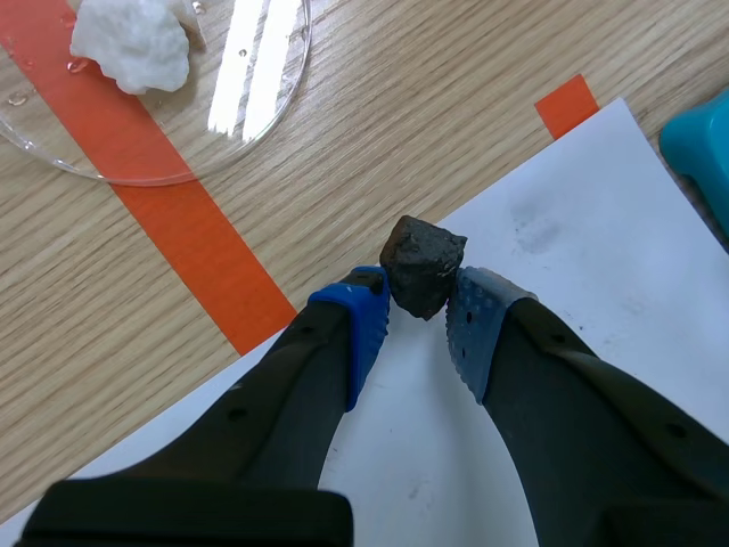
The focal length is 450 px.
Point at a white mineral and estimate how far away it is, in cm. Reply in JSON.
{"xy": [132, 43], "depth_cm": 10.8}
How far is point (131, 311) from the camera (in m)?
0.121
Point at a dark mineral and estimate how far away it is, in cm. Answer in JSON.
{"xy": [422, 266], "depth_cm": 13.2}
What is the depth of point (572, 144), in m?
0.140
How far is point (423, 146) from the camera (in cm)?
13.3
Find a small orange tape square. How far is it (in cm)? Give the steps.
Location: (566, 105)
Endpoints: (556, 90), (579, 123)
Span in pixels = √((579 − 556)² + (123 − 90)²) = 40 px
True span ≈ 1.3 cm
Depth = focal length × true span ÷ span in pixels = 450 × 1.3 ÷ 40 = 14.6 cm
